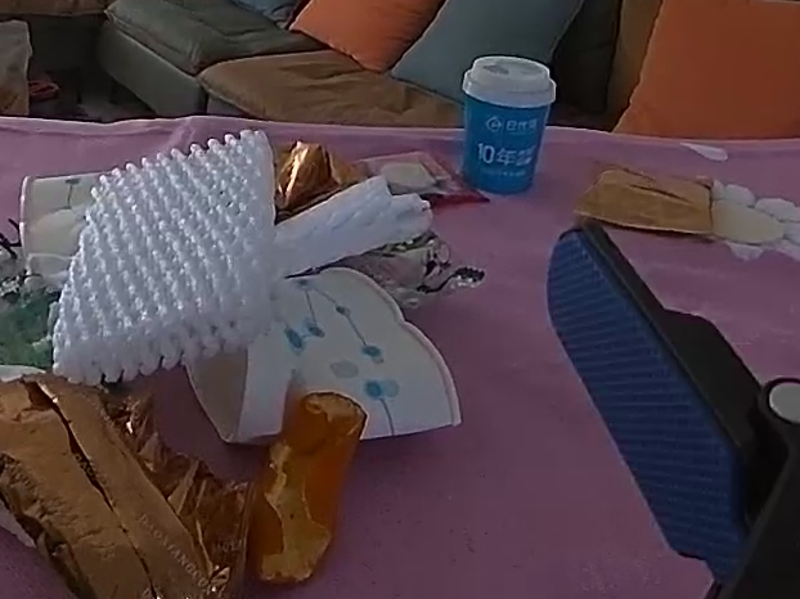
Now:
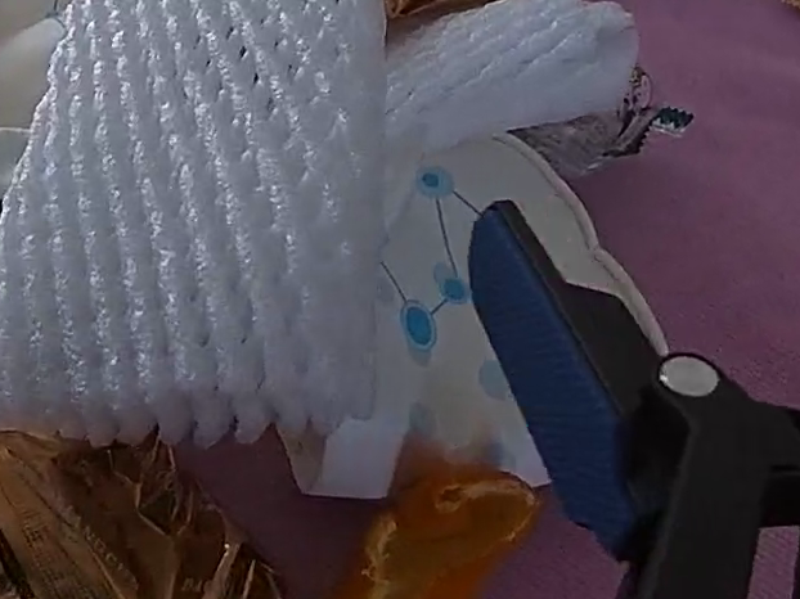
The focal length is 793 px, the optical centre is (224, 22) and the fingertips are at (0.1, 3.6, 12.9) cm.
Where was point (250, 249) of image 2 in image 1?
[200, 295]
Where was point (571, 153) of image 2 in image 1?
[396, 286]
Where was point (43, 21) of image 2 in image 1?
[60, 210]
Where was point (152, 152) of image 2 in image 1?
[145, 257]
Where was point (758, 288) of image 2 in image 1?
[526, 363]
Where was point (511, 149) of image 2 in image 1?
[352, 276]
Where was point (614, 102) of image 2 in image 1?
[409, 241]
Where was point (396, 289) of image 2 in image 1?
[281, 319]
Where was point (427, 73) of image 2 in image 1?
[298, 228]
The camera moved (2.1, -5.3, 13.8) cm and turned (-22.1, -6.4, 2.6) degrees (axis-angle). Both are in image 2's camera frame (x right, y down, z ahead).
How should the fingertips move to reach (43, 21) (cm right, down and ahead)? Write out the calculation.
Match in image 1: (60, 210)
Lens distortion: too large to triangulate
Depth by eye ≈ 24.0 cm
Right of the camera = (x − centre x) × depth ÷ focal length = (43 − 224) × 24.0 ÷ 793 = -5.5 cm
Down from the camera = (y − centre y) × depth ÷ focal length = (21 − 22) × 24.0 ÷ 793 = 0.0 cm
Offset = (right, down, depth) − fingertips = (-5.5, 0.0, 24.0) − (0.1, 3.6, 12.9) = (-5.6, -3.6, 11.1) cm
Between the fingers? no
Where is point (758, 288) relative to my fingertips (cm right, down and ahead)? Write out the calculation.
Match in image 1: (526, 363)
Lens distortion: large, but it mostly cancels out here
Without the rotation = (526, 363) rotated by (22.1, 6.4, -2.6) degrees = (611, 31)
Parallax in y = 31 − 288 = -257 px
Pixels from centre = 31 − 22 = 9 px
Depth = (focal length × move down − pixels from centre × move ahead) ÷ parallax = (793 × (-5.3) − 9 × 13.8) ÷ (-257) = (-4202.9 − 124.2) ÷ (-257) = -4327.1 ÷ (-257) = 16.8 cm
Right of the camera ≈ 14.3 cm
Down from the camera ≈ 7.1 cm
Offset = (right, down, depth) − fingertips = (14.3, 7.1, 16.8) − (0.1, 3.6, 12.9) = (14.2, 3.5, 3.9) cm
Between the fingers? no
